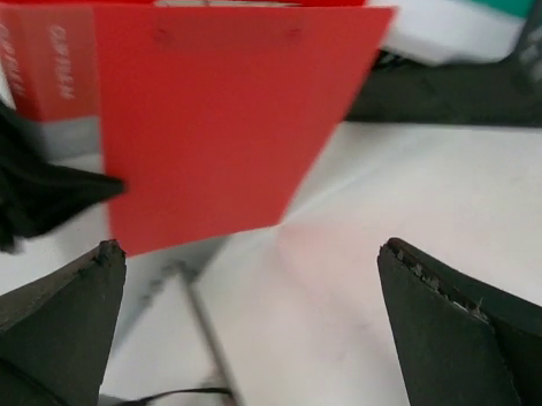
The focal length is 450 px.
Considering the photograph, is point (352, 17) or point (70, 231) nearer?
point (352, 17)

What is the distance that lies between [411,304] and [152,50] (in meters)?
0.206

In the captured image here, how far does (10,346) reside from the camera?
79mm

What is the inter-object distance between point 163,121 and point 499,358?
0.894ft

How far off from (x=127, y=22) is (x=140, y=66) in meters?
0.032

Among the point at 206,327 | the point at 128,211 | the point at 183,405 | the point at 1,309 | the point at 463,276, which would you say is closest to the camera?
the point at 1,309

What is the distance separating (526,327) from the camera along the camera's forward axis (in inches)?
3.05

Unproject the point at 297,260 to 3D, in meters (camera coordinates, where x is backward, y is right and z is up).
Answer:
(-0.495, 0.028, -0.062)

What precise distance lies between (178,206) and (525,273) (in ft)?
0.923

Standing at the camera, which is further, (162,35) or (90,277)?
(162,35)

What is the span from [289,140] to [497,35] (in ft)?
0.580

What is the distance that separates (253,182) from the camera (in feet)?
1.403

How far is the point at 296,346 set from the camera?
442 millimetres

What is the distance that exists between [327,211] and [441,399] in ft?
1.295

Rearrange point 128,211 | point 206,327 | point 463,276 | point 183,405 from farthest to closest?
point 206,327 > point 183,405 > point 128,211 > point 463,276

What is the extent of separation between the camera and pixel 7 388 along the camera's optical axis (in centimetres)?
7.8

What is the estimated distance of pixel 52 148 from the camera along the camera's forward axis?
0.304m

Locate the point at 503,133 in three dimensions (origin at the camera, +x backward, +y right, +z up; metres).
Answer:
(-0.383, 0.196, 0.058)

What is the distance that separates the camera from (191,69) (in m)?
0.279

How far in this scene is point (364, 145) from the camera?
0.502 meters

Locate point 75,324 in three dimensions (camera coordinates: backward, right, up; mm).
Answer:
(-107, -46, -29)

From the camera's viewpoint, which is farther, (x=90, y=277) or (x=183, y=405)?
(x=183, y=405)

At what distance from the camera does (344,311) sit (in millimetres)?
419
